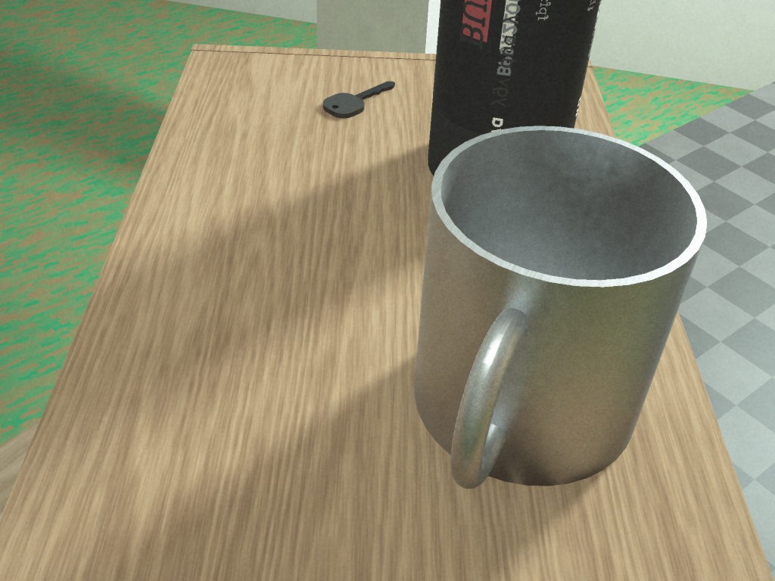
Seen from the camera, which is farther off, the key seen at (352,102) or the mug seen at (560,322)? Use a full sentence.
Between the mug seen at (560,322) and the key seen at (352,102), the one that lies farther from the camera is the key.
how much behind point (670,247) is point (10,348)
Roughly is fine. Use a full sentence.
Subtracting the depth of point (670,247) from that of point (10,348) gives 1.58 meters.
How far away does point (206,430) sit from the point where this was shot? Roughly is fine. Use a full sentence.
The range from the camera to point (206,430) is 0.32 meters.
